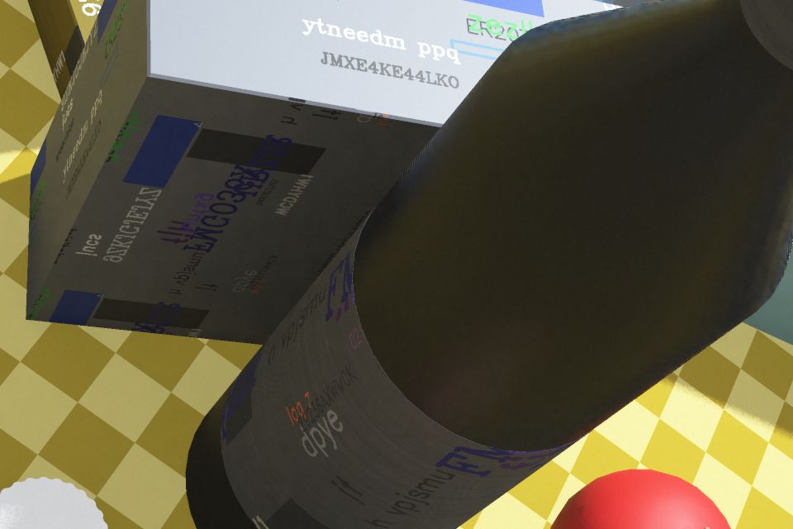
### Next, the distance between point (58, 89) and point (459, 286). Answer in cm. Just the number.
27.4

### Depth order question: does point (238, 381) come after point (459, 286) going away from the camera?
Yep.

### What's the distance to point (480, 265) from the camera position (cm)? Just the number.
36.2

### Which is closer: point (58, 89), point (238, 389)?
point (238, 389)

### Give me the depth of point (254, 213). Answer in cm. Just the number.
48.9

